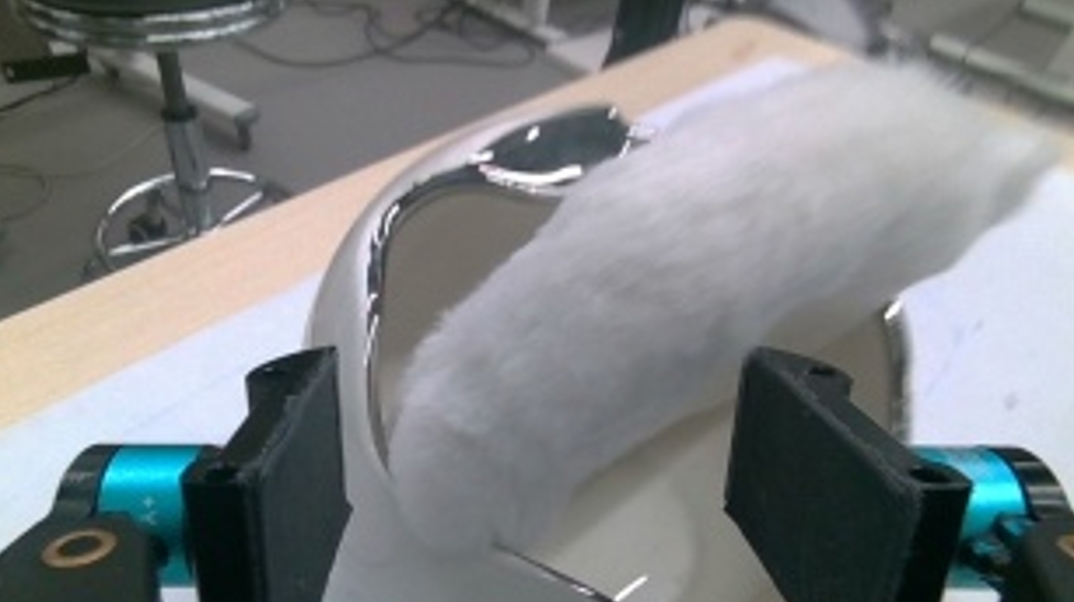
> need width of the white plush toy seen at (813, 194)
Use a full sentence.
From the image, the width of the white plush toy seen at (813, 194) is estimated at 1.1in.
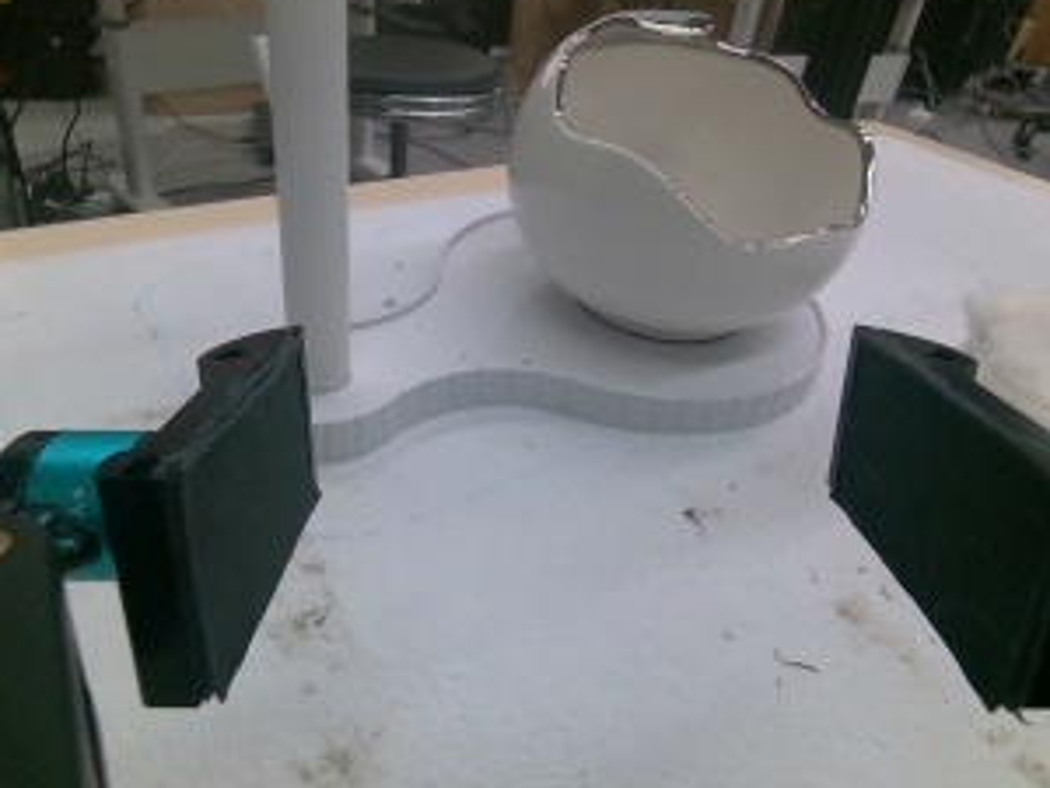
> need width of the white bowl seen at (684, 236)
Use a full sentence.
From the image, the width of the white bowl seen at (684, 236) is estimated at 4.9in.
